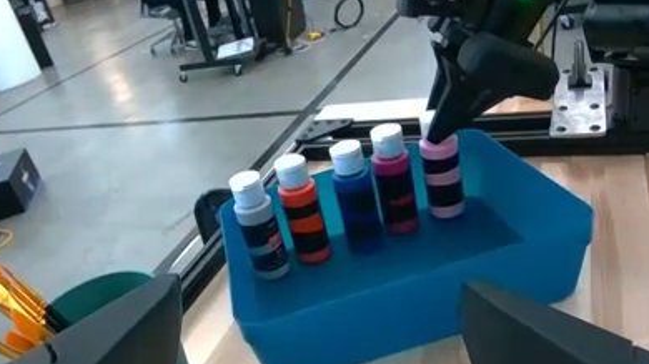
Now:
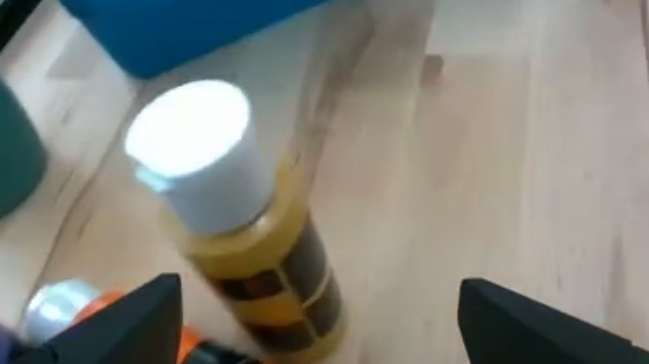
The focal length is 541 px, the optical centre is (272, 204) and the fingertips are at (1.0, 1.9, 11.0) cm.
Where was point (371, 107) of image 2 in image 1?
out of view
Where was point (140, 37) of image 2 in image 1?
[290, 360]
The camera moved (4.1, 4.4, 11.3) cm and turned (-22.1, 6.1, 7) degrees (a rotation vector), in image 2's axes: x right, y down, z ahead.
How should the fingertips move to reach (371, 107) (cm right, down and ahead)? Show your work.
Same point in image 1: out of view, so can't triangulate
Depth by eye: about 23.4 cm
Right of the camera = (x - centre x) * depth / focal length = (371 - 272) * 23.4 / 541 = 4.3 cm
Down from the camera = (y - centre y) * depth / focal length = (107 - 204) * 23.4 / 541 = -4.2 cm
Offset = (right, down, depth) - fingertips = (4.3, -4.2, 23.4) - (1.0, 1.9, 11.0) = (3.3, -6.1, 12.4) cm
Between the fingers? no
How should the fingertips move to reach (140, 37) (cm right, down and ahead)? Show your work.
Same point in image 1: (290, 360)
Lens distortion: small
With the camera's turn undone = (290, 360) rotated by (22.1, -6.1, -7) degrees = (238, 148)
Disparity in y = 148 - 37 = 111 px
Pixels from centre = 148 - 204 = -56 px
Depth = (focal length * move down - pixels from centre * move ahead) / disparity = (541 * 4.4 - (-56) * 11.3) / 111 = (2380.4 - (-632.8)) / 111 = 3013.2 / 111 = 27.1 cm
Right of the camera = (x - centre x) * depth / focal length = (140 - 272) * 27.1 / 541 = -6.6 cm
Down from the camera = (y - centre y) * depth / focal length = (37 - 204) * 27.1 / 541 = -8.4 cm
Offset = (right, down, depth) - fingertips = (-6.6, -8.4, 27.1) - (1.0, 1.9, 11.0) = (-7.6, -10.3, 16.1) cm
Between the fingers? no
